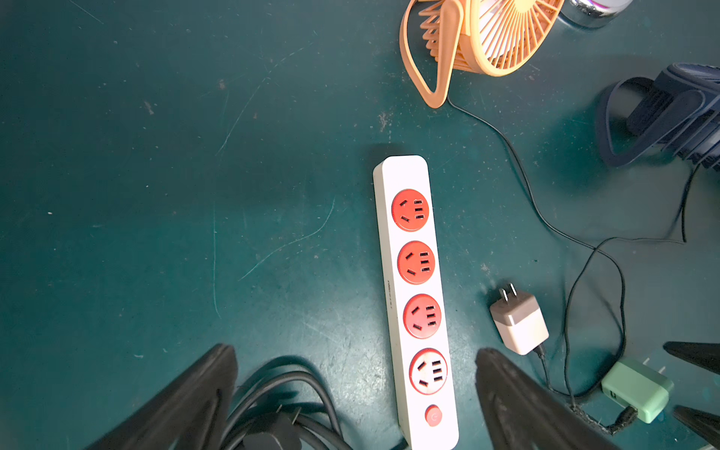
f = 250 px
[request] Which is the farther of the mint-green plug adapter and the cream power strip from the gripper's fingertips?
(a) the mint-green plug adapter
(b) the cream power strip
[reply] a
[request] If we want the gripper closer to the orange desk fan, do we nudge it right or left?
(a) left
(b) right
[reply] b
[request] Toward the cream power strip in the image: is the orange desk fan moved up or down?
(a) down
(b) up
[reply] a
